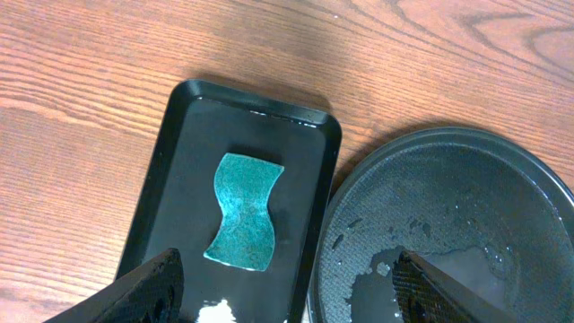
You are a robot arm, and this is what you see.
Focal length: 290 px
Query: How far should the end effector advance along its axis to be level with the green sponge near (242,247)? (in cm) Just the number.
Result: 16.1
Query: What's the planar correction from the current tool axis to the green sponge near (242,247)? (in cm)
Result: 4.7 left and 14.0 down
